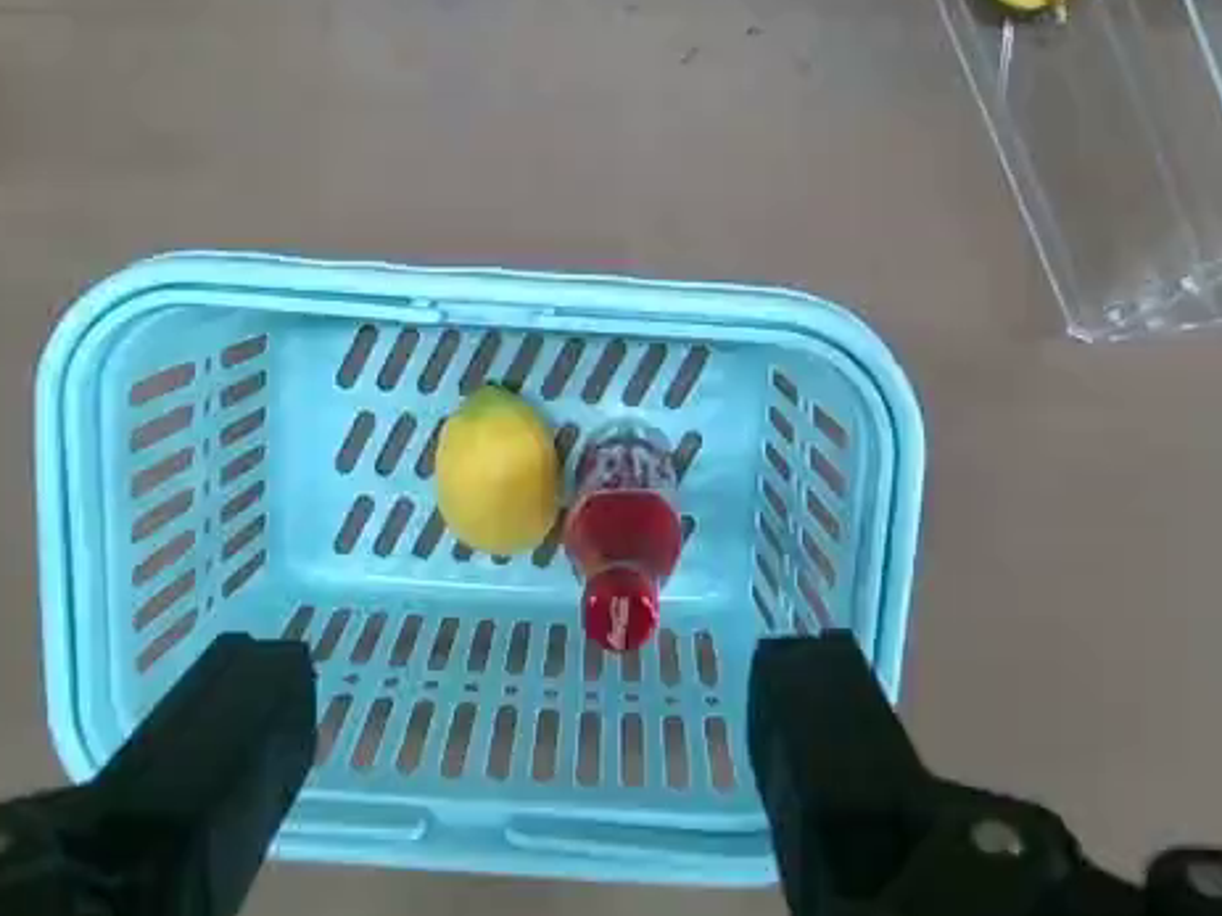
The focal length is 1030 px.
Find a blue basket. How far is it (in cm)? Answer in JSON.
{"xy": [241, 407], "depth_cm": 49.9}
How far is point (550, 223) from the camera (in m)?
0.53
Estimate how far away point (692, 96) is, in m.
0.52
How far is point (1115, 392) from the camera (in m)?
0.54
